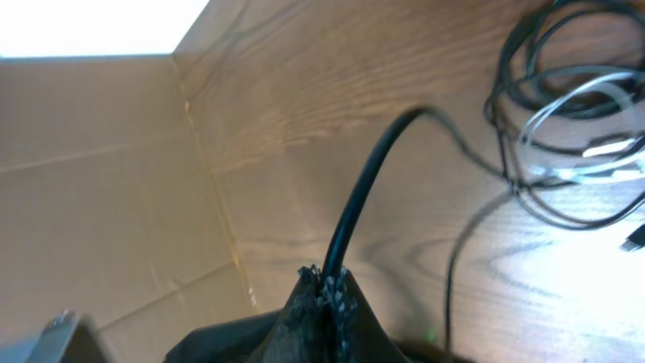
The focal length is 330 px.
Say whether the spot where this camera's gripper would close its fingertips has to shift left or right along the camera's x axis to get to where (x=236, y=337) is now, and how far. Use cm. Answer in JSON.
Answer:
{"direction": "left", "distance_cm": 3.9}

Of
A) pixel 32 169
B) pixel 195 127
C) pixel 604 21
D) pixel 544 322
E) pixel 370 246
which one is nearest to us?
pixel 604 21

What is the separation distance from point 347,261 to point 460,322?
0.211m

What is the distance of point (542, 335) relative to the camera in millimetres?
382

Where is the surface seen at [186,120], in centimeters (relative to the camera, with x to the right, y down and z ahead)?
(-36.7, -16.5, 90.4)

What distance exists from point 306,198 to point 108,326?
0.575m

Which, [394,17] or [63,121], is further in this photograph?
[63,121]

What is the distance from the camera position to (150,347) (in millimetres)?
814

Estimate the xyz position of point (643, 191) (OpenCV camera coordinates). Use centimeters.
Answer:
(28.3, 1.0, 28.3)

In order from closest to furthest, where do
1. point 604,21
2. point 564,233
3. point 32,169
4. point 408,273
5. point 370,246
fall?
1. point 604,21
2. point 564,233
3. point 408,273
4. point 370,246
5. point 32,169

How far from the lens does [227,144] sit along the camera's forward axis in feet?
2.639

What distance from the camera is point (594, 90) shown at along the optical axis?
28.7 centimetres

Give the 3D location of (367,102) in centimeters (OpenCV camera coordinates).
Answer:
(6.8, -11.1, 46.8)

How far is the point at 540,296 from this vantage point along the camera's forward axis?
37.1cm

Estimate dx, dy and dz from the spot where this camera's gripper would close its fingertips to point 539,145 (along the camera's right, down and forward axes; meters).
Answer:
(0.224, -0.070, 0.235)

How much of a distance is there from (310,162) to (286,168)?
76 mm

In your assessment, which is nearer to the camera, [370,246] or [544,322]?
[544,322]

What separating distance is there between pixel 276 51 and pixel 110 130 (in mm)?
491

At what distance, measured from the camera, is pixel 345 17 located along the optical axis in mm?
453

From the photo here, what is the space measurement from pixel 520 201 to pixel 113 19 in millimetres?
790

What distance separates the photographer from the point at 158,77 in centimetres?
86.4

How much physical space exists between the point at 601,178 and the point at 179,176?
2.826 ft

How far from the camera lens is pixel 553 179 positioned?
12.95 inches

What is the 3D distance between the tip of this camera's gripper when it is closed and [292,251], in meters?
0.647

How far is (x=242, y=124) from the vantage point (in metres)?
0.727

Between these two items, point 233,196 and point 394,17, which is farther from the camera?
point 233,196

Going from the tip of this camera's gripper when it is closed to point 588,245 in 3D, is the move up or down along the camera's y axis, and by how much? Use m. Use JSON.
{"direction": "down", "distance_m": 0.031}
